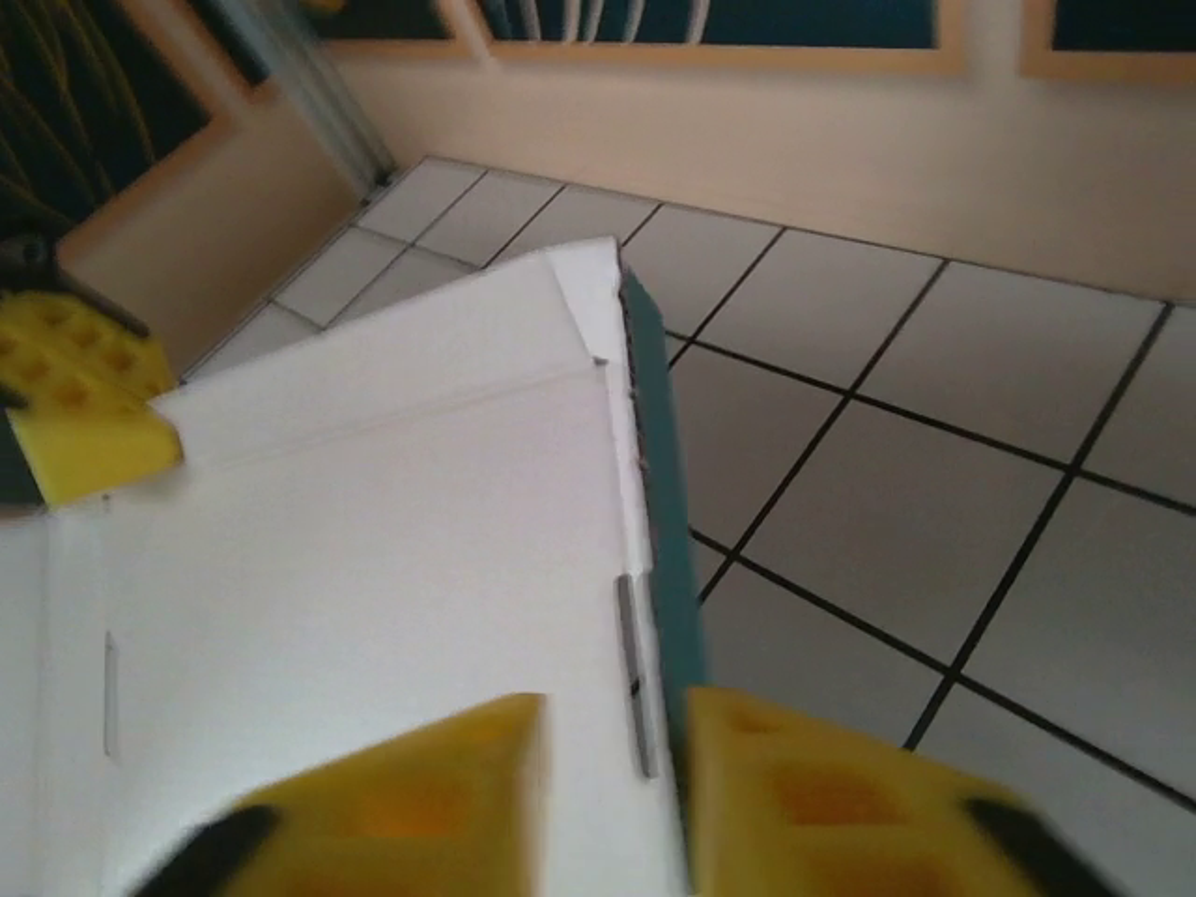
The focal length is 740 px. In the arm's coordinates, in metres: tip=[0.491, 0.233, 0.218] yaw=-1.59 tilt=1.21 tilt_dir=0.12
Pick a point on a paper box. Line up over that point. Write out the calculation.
Paper box: pixel (374, 542)
Going straight down, the gripper lands: below the picture
Error right in the picture ≈ -0.079 m
Error up in the picture ≈ 0.074 m
Picture right, in the arm's axes = (cos(yaw), sin(yaw)) = (cos(-1.59), sin(-1.59)) = (-0.019, -1.000)
Picture up, in the arm's axes = (-sin(yaw), cos(yaw)) = (1.000, -0.019)
Move = error right × picture right + error up × picture up = -0.079 × (-0.019, -1.000) + 0.074 × (1.000, -0.019) = (0.076, 0.078) m
Goal = tip + move = (0.491, 0.233) + (0.076, 0.078) = (0.567, 0.311) m
Length of the move = √(0.076² + 0.078²) = 0.109 m
Already lined up (within 0.02 m)? 0.109 ≥ 0.02, so no
